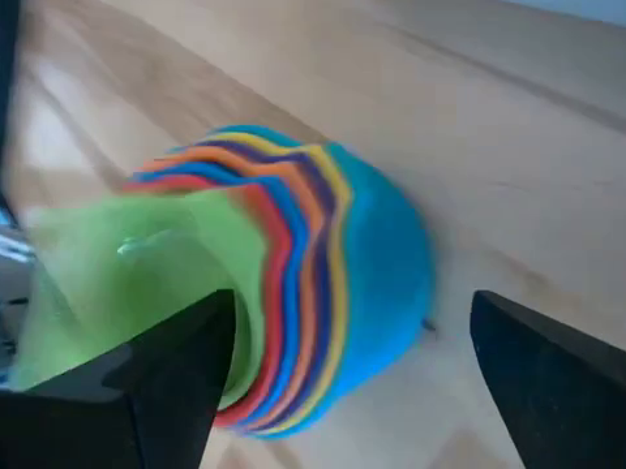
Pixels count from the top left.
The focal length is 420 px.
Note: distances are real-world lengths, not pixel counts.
**Question:** The spot at column 206, row 50 from the spot at column 509, row 388, distance? No need to be exact. Answer in a sentence.
**Answer:** It's about 8 inches.

**Question:** Is it the case that the spot at column 509, row 388 is closer to the camera than the spot at column 164, row 26? Yes or no?
**Answer:** yes

**Question:** Let me know the depth of the spot at column 534, row 69. No need to be exact. Answer in a sentence.
**Answer:** The spot at column 534, row 69 sits about 5 inches away.

**Question:** Are the camera and the spot at column 394, row 186 less than 10 inches apart? Yes or no?
**Answer:** yes

**Question:** Distance from the spot at column 380, row 63 to the spot at column 534, row 69? No need to be exact. Tell me briefly.
**Answer:** Close to 2 inches.

**Question:** Please tell me whether the spot at column 380, row 63 or the spot at column 206, row 50 is farther from the camera. Tell me briefly.
**Answer:** Probably the spot at column 206, row 50.

